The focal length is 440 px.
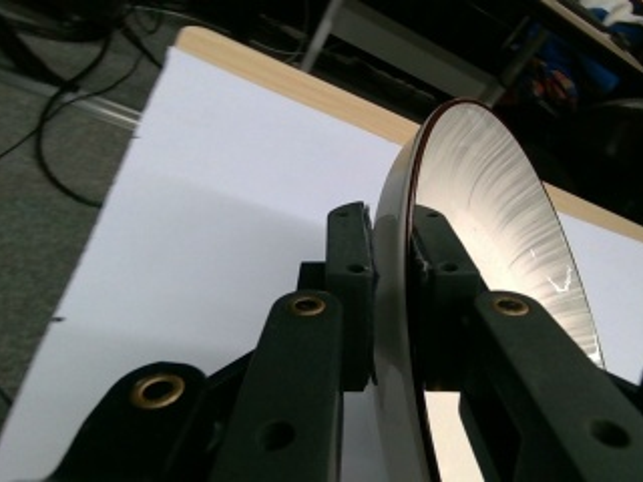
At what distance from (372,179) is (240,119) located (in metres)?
0.112

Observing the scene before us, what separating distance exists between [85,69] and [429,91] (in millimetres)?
1518

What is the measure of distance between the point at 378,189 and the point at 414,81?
2.000 m

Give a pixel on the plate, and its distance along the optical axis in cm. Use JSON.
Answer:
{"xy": [491, 219], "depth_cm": 19.6}

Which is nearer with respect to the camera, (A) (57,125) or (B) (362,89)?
(A) (57,125)

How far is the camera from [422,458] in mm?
75

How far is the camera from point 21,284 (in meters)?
0.814

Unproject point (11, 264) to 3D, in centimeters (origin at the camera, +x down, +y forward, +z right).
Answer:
(4.2, 82.8, -56.4)

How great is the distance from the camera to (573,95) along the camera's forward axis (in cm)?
172.8

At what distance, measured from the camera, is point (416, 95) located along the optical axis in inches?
87.08

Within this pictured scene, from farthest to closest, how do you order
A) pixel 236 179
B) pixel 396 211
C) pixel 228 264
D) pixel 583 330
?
pixel 236 179, pixel 228 264, pixel 583 330, pixel 396 211

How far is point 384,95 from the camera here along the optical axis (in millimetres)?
2033

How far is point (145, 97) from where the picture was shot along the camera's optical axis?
4.177 ft

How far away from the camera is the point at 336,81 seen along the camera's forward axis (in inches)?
74.63

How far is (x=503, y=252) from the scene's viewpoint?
19.7 cm

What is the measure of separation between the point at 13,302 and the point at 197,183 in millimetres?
714

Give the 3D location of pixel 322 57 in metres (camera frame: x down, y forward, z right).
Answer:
(-0.840, 1.985, 0.008)

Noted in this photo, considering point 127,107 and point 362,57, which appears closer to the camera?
point 127,107
